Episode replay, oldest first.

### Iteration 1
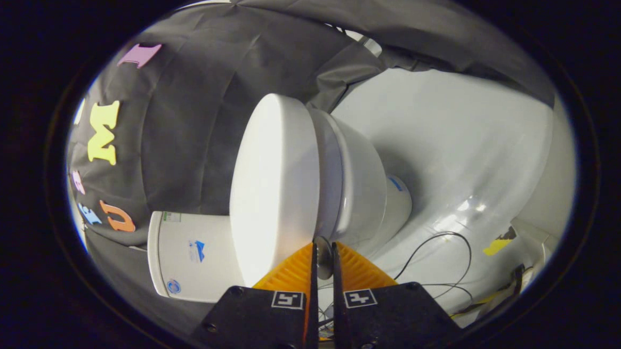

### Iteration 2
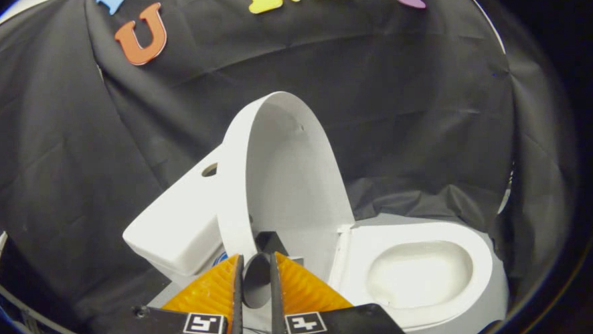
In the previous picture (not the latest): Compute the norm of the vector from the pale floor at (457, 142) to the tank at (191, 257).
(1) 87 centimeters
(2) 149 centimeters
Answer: (1) 87 centimeters
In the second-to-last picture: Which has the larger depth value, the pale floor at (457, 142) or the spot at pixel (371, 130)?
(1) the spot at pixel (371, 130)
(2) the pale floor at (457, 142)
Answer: (1) the spot at pixel (371, 130)
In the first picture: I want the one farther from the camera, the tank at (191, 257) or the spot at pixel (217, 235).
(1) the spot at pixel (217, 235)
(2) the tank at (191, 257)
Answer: (1) the spot at pixel (217, 235)
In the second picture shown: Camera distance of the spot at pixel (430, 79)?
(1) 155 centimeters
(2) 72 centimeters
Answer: (2) 72 centimeters
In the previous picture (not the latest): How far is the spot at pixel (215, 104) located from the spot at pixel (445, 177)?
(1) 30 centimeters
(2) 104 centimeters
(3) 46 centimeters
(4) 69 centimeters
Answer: (2) 104 centimeters
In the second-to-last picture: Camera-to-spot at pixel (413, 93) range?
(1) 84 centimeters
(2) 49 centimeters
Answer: (2) 49 centimeters
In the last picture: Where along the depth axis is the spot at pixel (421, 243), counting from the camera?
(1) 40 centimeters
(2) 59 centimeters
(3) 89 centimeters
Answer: (1) 40 centimeters
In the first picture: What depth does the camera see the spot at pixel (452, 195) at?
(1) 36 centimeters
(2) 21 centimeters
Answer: (1) 36 centimeters
